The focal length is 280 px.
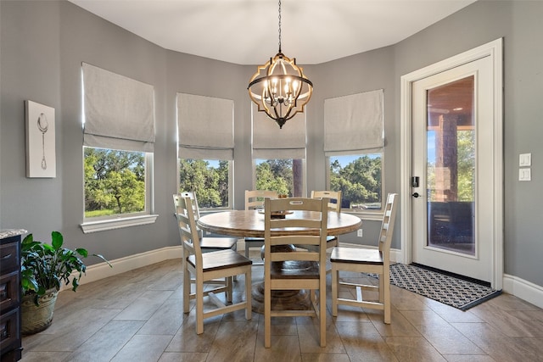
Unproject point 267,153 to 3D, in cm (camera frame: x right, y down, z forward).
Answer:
(-6, -41, 416)

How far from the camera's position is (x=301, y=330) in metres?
1.97

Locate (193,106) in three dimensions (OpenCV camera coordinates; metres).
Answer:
(-1.08, -1.02, 3.87)

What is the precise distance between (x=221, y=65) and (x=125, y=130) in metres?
1.63

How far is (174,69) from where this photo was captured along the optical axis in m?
3.78

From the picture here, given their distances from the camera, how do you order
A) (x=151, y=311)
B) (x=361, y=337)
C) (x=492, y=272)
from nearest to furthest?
(x=361, y=337), (x=151, y=311), (x=492, y=272)

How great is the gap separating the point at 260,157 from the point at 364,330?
2715 mm

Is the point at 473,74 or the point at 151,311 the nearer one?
the point at 151,311

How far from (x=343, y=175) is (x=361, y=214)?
2.04 ft

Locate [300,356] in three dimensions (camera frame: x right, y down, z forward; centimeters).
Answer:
(17, 104, 167)

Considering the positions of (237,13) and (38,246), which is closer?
(38,246)

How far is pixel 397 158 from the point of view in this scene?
3.60 m

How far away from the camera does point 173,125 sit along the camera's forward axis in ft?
12.4

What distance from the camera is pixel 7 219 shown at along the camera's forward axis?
7.13ft

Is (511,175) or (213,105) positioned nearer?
(511,175)

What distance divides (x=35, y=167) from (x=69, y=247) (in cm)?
86

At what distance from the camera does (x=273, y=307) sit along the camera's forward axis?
2.27 metres

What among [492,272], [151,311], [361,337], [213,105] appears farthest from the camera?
[213,105]

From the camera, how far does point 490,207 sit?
8.92 ft

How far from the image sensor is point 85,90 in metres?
2.91

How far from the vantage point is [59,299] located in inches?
98.1

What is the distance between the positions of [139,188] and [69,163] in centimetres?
86

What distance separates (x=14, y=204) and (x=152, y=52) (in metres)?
2.32
